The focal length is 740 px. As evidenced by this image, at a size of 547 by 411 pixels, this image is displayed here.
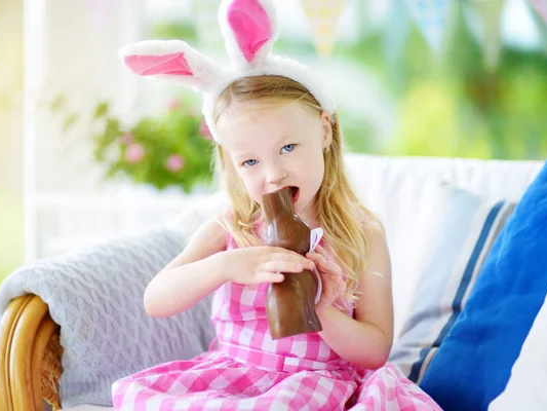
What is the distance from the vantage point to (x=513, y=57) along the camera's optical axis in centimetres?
365

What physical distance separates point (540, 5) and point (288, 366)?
278 centimetres

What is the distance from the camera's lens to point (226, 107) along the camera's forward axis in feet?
4.38

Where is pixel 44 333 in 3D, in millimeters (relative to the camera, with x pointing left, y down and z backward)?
(450, 251, -1464)

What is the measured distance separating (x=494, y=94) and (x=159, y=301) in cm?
274

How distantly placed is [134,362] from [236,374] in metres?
0.33

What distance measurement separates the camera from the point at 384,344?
141 cm

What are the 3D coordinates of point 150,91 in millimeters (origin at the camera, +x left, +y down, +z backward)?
(644, -593, -3885)

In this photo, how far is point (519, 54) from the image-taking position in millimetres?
3641

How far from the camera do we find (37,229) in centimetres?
356

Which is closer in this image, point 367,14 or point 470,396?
point 470,396

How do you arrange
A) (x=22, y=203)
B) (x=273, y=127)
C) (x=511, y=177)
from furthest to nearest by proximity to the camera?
1. (x=22, y=203)
2. (x=511, y=177)
3. (x=273, y=127)

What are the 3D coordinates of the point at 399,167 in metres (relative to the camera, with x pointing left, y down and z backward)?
(-0.35, -0.10, -2.04)

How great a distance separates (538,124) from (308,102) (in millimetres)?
2590

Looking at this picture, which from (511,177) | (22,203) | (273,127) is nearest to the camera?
(273,127)

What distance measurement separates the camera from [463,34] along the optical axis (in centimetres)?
367

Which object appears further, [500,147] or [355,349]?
[500,147]

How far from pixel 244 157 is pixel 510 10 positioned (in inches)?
107

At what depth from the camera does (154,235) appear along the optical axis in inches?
73.4

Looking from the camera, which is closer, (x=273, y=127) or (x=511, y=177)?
(x=273, y=127)

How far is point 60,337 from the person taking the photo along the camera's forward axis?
1.51 metres

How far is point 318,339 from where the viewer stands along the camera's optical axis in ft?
4.56

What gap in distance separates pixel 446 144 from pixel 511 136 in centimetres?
31
